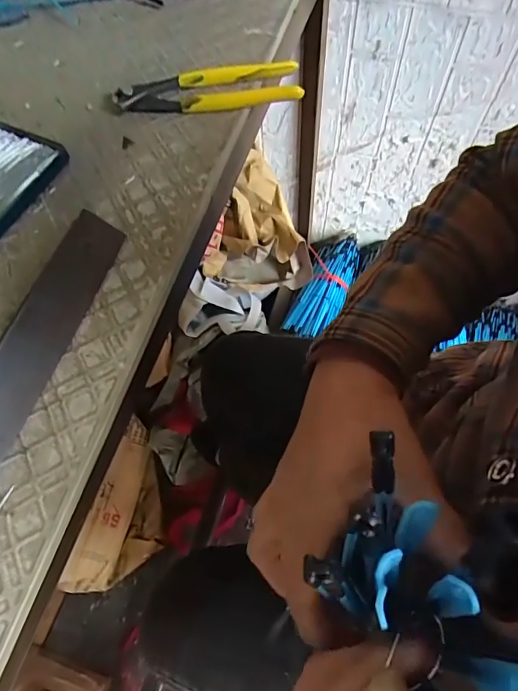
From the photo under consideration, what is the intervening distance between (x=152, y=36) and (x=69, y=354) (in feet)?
1.127

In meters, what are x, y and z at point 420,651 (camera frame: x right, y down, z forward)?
(0.059, 0.111, 0.163)

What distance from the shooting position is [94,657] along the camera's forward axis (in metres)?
0.906

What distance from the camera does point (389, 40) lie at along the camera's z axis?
0.708m

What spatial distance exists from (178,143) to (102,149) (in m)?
0.067

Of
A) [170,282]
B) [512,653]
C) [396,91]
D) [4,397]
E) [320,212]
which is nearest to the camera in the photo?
[512,653]

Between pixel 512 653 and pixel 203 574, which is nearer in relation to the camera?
pixel 512 653

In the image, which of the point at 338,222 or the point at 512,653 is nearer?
the point at 512,653

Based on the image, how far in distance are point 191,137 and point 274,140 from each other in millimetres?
567

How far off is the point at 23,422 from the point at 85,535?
0.624 metres

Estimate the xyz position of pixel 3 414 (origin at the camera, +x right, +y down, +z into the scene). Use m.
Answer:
(-0.158, 0.043, 0.279)

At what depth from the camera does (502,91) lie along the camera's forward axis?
26.93 inches

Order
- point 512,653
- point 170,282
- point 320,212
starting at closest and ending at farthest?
point 512,653 → point 170,282 → point 320,212

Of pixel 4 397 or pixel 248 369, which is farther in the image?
pixel 248 369

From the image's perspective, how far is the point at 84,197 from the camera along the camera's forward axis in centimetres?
36.5

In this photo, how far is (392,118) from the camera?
790 millimetres

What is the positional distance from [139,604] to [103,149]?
2.904 feet

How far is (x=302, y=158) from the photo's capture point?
94.1 centimetres

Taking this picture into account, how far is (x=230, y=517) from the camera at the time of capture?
38.16 inches

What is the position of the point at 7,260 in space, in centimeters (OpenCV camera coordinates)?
(-19.1, -6.5, 34.2)

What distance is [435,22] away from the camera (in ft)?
2.061

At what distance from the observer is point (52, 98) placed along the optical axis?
1.367 feet

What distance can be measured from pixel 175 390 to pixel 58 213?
0.642m
